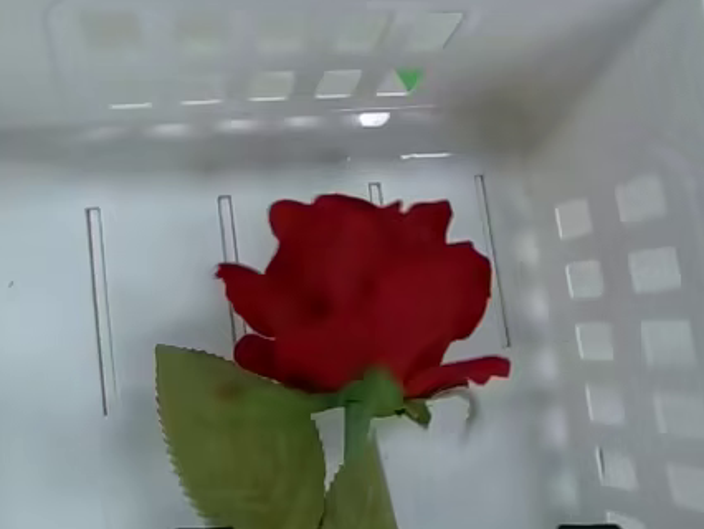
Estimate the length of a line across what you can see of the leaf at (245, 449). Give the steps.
True size: about 4.2 cm
Endpoints: (176, 467), (317, 432)
Apparent size = sqrt((317 - 176)^2 + (467 - 432)^2) = 145 px
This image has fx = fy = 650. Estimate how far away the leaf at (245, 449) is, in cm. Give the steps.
Distance = focal length * true size / apparent size = 650 * 4.2 / 145 = 18.8 cm
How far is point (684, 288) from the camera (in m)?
0.209
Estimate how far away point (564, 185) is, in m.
0.262
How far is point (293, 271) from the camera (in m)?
0.205
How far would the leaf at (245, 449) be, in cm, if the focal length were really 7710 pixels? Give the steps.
Distance = focal length * true size / apparent size = 7710 * 4.2 / 145 = 223.3 cm
